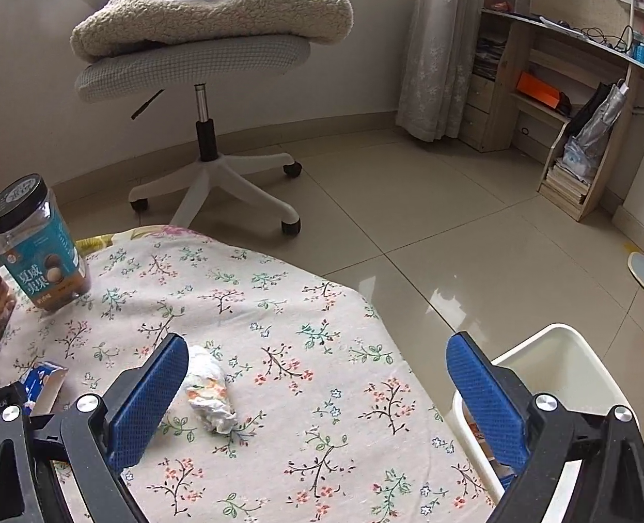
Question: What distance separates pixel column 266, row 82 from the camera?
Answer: 1.102 metres

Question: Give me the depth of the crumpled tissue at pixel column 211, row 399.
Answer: 0.238 metres

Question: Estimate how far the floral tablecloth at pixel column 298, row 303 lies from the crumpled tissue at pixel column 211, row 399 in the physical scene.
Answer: 0.149 metres

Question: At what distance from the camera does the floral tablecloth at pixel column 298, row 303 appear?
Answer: 0.351 metres

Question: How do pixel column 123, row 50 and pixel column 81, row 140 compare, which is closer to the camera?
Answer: pixel column 123, row 50

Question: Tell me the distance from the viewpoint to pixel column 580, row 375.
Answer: 0.297 metres

